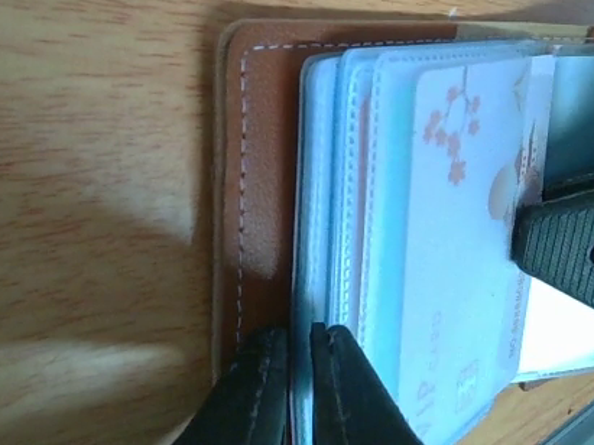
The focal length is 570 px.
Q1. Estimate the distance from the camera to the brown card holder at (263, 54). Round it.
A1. 3 inches.

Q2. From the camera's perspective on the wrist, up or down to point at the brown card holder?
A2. Up.

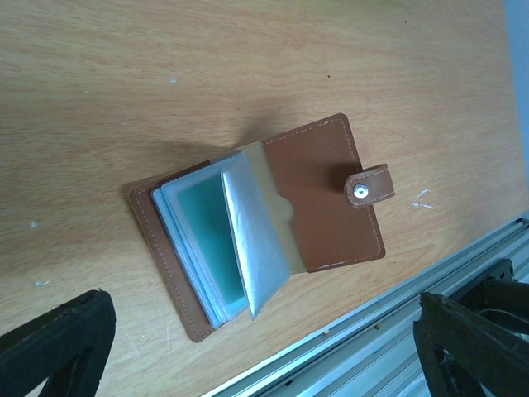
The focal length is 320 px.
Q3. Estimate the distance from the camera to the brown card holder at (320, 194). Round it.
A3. 9 inches.

